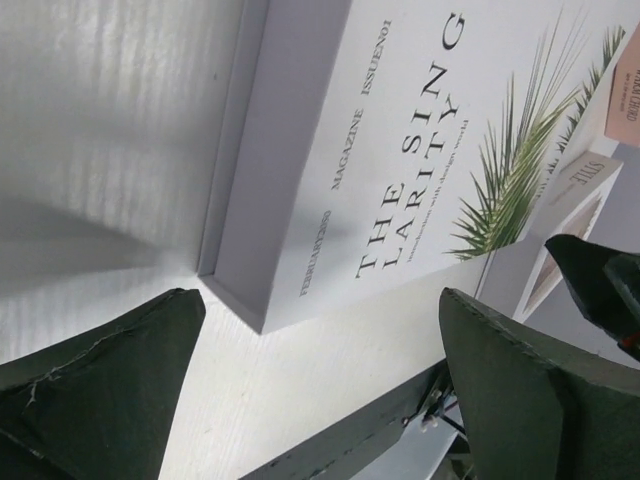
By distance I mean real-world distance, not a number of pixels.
Please determine how far apart the point at <610, 154> and the point at <104, 173> are.
Around 73.0 cm

Please determine how far apart the point at <217, 177> and the point at <269, 416> are.
Around 17.4 cm

Please determine how far apart the point at <398, 212> and the point at <555, 432> are.
Around 11.4 cm

what depth is the point at <610, 154> at
Around 64.3 cm

